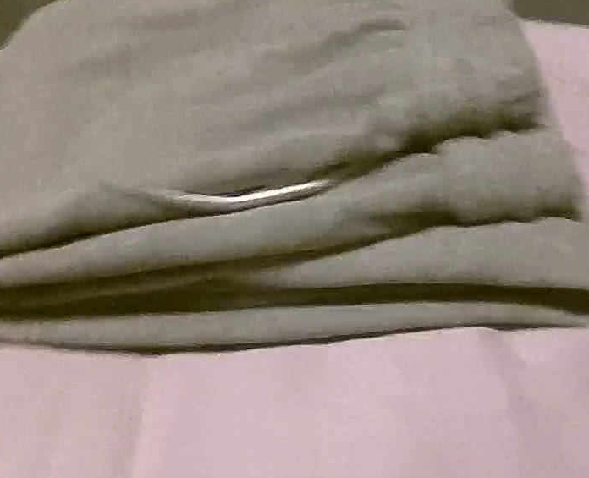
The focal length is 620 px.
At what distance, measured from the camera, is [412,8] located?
0.338 m

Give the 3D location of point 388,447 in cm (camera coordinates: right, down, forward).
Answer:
(3.2, 7.4, 21.3)

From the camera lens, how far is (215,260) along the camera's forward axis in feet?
0.826

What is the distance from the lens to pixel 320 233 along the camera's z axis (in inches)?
10.09

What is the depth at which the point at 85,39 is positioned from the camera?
1.133 ft

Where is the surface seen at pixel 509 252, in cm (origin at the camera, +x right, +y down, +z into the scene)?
(8.9, 0.5, 25.1)

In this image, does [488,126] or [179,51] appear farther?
[179,51]

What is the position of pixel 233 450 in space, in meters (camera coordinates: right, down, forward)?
(-0.024, 0.076, 0.220)

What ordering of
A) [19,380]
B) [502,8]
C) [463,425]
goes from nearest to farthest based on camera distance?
[463,425]
[19,380]
[502,8]

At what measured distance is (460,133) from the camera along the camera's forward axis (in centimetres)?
27.0

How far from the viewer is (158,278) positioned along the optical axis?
0.848ft

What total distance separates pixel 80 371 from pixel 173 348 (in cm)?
4.2

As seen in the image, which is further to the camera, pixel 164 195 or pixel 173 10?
pixel 173 10

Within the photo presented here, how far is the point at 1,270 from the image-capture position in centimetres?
25.4

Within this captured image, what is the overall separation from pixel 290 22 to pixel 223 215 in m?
0.141

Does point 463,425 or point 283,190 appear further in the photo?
point 283,190

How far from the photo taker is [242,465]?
21.4cm

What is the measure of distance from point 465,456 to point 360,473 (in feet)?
0.125

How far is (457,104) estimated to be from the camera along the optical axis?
26.8 centimetres

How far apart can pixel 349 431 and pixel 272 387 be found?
0.118 feet

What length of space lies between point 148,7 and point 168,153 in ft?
0.460

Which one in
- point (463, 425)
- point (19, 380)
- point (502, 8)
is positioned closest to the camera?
point (463, 425)

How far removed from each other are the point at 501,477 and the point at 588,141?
0.808 ft
